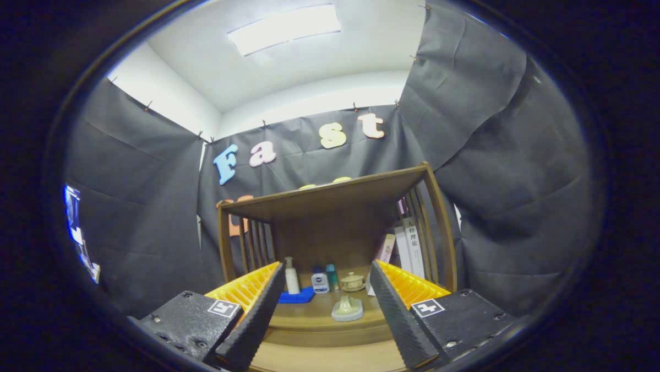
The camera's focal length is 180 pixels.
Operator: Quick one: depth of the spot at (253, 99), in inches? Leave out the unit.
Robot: 92.4
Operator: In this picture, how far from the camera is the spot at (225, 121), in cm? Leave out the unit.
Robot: 215.5
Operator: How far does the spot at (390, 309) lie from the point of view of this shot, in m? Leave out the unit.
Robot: 0.081
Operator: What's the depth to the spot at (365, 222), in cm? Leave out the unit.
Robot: 67.5
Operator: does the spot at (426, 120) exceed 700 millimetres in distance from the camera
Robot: yep
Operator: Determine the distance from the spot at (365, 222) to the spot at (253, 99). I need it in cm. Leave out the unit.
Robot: 280.7
